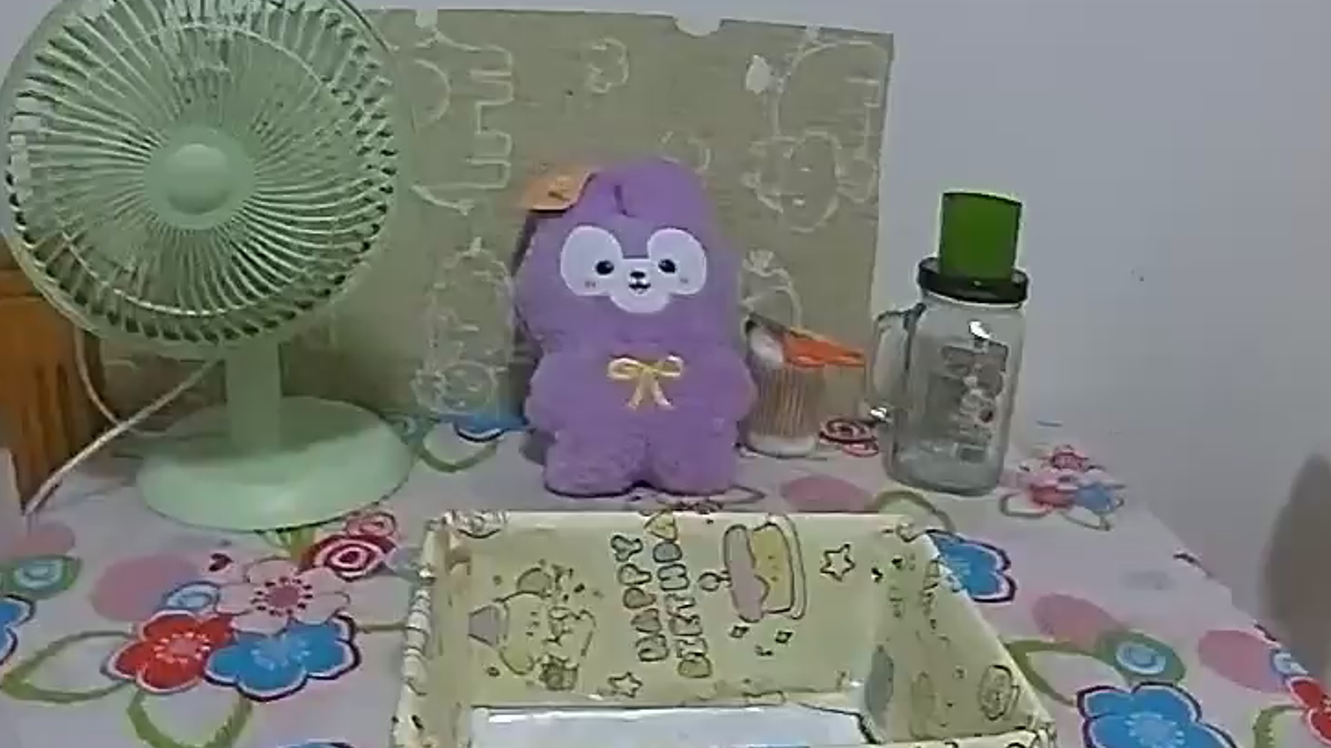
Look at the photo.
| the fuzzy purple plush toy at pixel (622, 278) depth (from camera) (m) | 0.687 |
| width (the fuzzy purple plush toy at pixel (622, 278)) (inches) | 5.1 |
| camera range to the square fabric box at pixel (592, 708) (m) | 0.458 |
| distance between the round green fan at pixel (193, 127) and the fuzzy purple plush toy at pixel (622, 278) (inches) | 11.2 |
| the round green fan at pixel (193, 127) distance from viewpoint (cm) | 51.2 |
